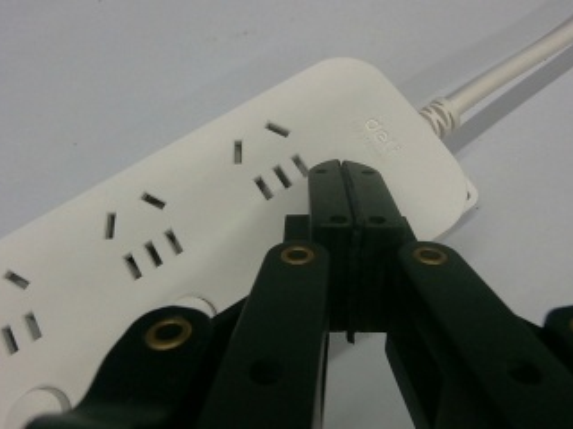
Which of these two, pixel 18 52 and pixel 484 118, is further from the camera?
pixel 18 52

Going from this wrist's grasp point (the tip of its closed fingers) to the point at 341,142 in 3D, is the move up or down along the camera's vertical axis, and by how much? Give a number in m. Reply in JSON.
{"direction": "up", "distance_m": 0.025}

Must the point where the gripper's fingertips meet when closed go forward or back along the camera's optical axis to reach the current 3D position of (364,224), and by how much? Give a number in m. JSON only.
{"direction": "back", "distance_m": 0.029}

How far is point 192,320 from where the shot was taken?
6.5 centimetres

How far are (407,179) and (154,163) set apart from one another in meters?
0.079

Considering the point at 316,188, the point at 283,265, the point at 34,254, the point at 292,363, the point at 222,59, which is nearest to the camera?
the point at 292,363

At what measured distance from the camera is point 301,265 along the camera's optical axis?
74 millimetres

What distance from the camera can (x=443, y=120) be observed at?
0.441ft

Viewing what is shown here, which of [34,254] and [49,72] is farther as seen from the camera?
[49,72]

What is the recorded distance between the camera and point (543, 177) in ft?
0.472

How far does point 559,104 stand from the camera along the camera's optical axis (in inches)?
6.03

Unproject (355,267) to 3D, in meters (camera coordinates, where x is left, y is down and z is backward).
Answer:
(-0.015, 0.011, -0.084)

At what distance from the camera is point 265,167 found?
123mm

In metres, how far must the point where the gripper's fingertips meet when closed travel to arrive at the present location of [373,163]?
0.022

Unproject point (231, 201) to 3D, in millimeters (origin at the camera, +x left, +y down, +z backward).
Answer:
(16, -4, -120)

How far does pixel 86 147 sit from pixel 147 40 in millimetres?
58

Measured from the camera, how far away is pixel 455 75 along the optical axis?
0.533 ft

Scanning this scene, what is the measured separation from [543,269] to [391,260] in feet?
0.291

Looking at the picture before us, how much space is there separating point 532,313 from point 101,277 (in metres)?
0.140

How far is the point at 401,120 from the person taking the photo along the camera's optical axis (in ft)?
0.404

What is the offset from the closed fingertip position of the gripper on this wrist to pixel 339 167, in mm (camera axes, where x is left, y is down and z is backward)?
(2, -16, -3)

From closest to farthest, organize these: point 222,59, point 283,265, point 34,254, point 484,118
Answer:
point 283,265 < point 34,254 < point 484,118 < point 222,59

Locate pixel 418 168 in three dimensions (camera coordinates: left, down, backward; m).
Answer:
(-0.041, -0.014, -0.117)

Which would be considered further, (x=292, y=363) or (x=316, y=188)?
(x=316, y=188)

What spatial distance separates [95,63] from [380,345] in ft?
0.562

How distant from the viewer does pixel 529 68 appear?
0.144 metres

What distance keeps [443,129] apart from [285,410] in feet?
0.385
